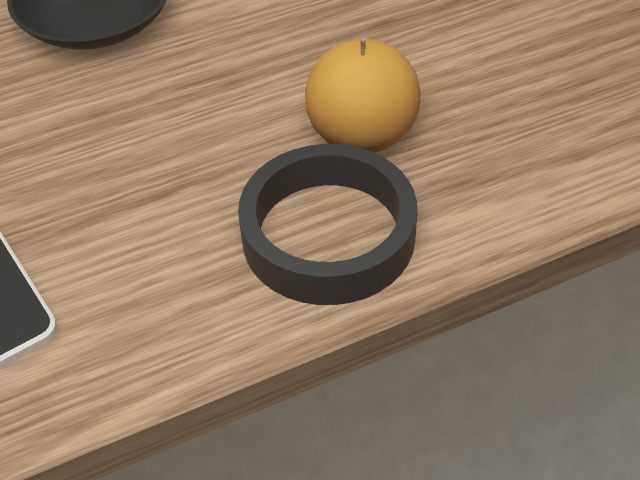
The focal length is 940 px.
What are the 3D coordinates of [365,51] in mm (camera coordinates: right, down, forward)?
(25, -104, 521)

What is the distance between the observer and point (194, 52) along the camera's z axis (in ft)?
2.042

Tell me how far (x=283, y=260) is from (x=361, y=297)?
0.046 m

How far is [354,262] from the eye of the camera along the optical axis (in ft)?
1.549

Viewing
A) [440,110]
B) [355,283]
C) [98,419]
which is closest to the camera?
[98,419]

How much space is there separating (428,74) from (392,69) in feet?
0.296

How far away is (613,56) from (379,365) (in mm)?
973

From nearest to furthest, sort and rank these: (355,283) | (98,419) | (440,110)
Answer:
(98,419) < (355,283) < (440,110)

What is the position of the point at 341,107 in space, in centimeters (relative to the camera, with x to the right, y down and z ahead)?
(1.2, -7.2, 51.4)

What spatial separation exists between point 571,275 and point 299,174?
162mm

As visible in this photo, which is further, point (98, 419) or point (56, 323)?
point (56, 323)

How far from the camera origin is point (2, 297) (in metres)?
0.484

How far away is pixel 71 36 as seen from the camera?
631 millimetres

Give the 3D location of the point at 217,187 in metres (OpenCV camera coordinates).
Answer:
(-0.059, -0.030, 0.542)

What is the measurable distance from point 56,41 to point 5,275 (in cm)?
17.7

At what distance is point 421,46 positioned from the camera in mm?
620

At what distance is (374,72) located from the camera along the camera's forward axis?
1.681 feet

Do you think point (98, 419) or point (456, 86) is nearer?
point (98, 419)

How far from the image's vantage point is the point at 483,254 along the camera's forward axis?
1.654 ft

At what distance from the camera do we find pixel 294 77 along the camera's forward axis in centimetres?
60.3

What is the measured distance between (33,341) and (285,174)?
0.525 ft

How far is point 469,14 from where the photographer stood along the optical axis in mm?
641
